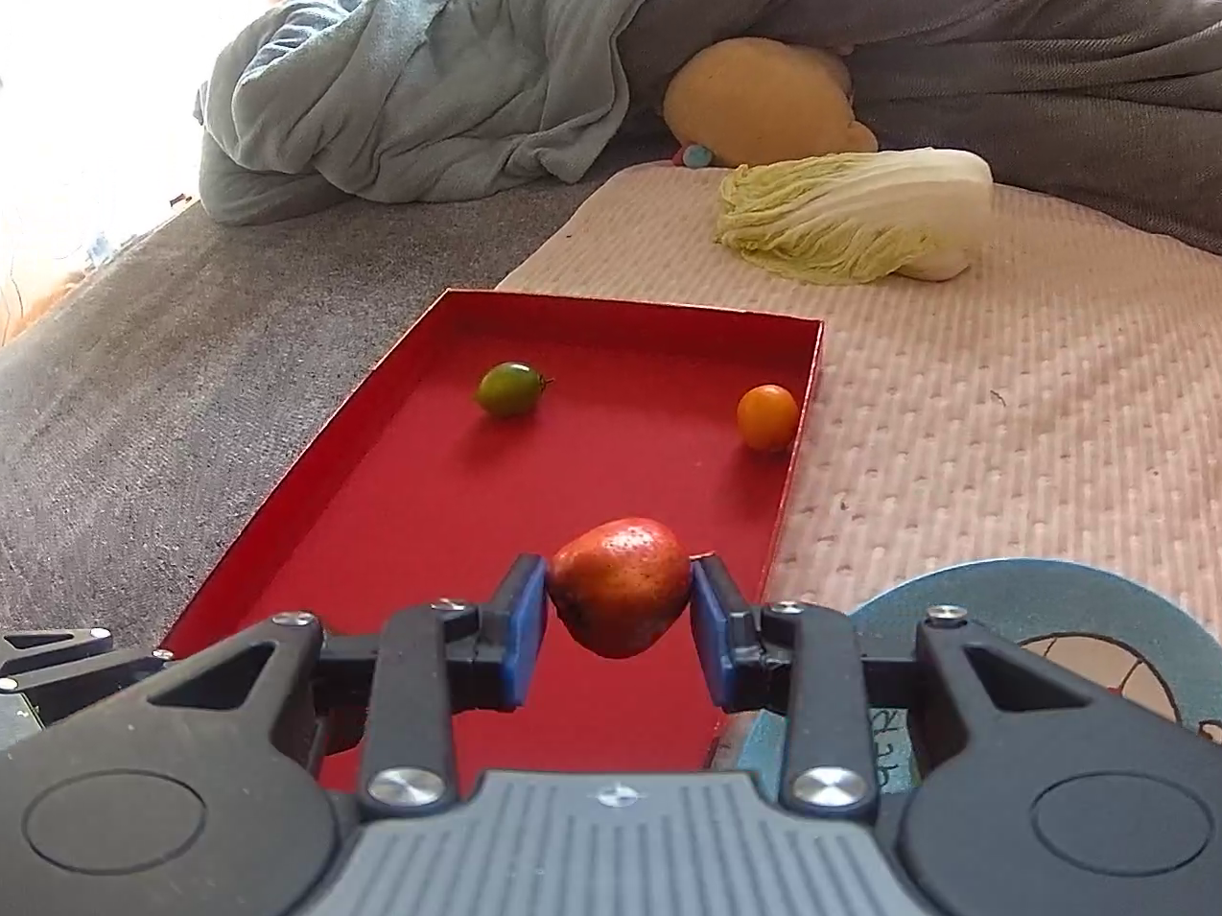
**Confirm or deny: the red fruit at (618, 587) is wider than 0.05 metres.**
No

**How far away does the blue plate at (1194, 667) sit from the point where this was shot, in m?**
0.191 metres

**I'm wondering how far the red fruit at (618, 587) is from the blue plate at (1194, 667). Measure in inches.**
9.2 inches

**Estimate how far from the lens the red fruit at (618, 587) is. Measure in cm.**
13.1 centimetres

